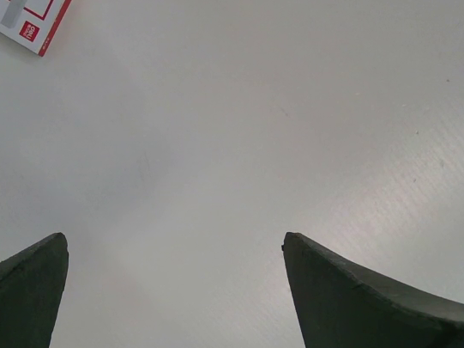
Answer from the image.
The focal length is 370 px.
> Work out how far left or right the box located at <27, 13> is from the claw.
Left: 9.5 centimetres.
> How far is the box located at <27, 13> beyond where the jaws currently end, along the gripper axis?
15.8 centimetres.
